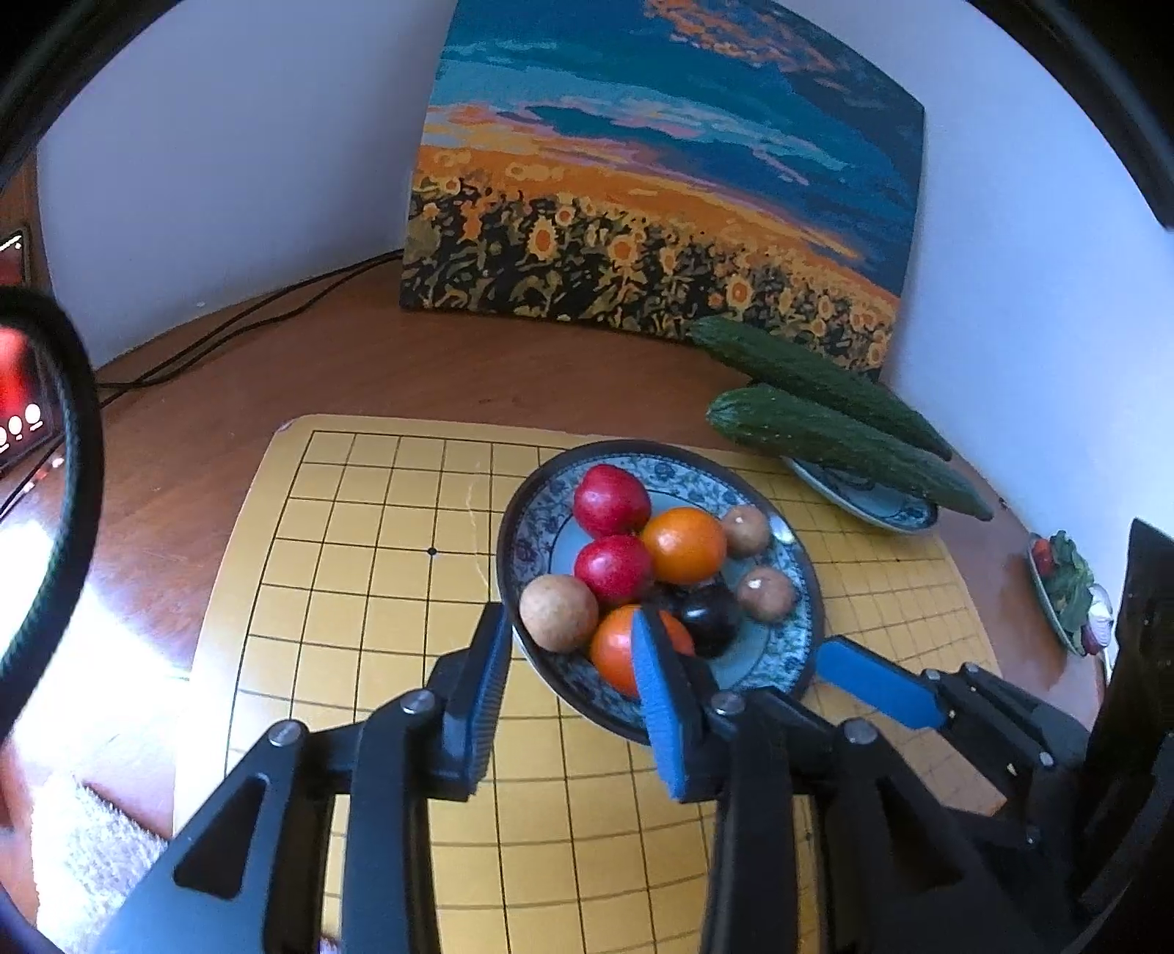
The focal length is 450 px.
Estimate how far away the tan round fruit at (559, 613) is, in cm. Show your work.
Physical size ≈ 2.6 cm
Endpoints: (559, 574), (559, 653)
Apparent size = 653 − 574 = 79 px
Depth = focal length × physical size ÷ apparent size = 450 × 2.6 ÷ 79 = 14.8 cm
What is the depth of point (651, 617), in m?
0.112
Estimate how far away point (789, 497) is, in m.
0.253
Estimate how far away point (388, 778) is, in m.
0.057
